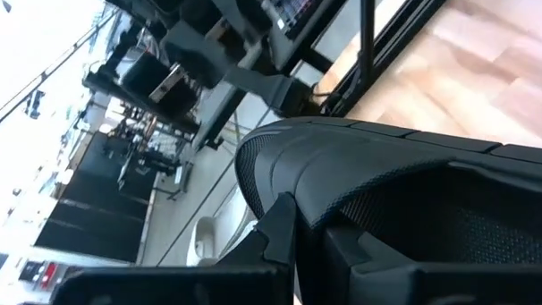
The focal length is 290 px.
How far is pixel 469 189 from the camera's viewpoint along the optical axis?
104mm

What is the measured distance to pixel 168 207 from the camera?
4973mm

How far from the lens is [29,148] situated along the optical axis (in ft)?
13.33

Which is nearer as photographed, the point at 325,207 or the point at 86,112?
the point at 325,207

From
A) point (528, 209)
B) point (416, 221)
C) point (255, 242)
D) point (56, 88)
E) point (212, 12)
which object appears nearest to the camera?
point (255, 242)

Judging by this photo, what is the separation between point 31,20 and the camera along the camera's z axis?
3693 mm

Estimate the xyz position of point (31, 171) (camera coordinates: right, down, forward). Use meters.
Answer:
(-3.397, 0.267, 4.089)

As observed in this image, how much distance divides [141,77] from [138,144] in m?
4.57

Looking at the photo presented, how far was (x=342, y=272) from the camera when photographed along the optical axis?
0.06 metres

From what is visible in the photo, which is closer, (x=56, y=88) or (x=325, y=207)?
(x=325, y=207)

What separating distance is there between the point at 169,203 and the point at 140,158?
1.00 metres

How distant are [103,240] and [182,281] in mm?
5472

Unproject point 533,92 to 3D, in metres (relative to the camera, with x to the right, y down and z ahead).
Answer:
(0.321, -0.073, 0.349)

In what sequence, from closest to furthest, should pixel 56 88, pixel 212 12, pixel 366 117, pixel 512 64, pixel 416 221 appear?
pixel 416 221 < pixel 212 12 < pixel 512 64 < pixel 366 117 < pixel 56 88

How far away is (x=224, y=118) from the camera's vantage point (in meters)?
1.02

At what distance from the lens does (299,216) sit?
8.8cm

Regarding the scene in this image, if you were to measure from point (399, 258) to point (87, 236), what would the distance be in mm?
5450

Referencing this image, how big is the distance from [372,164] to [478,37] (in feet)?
1.59

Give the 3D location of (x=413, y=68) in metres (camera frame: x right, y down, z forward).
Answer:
(0.258, -0.152, 0.521)

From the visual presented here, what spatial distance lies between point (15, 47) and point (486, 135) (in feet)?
15.94

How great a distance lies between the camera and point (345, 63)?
69.9 cm

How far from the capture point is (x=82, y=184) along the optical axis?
448.7 centimetres

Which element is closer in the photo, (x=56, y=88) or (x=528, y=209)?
(x=528, y=209)
